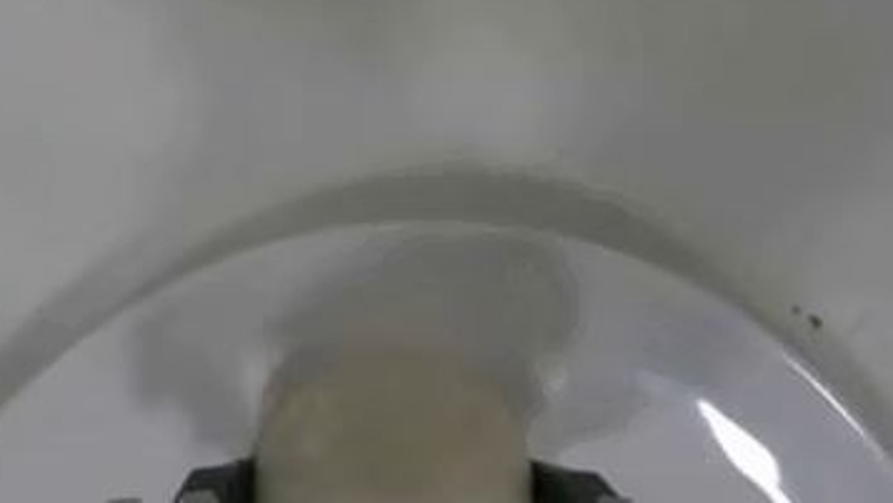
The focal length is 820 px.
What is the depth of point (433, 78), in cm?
25.6
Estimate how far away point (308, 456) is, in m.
0.227
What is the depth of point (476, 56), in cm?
25.8
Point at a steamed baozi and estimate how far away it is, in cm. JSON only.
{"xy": [393, 436], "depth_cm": 22.7}
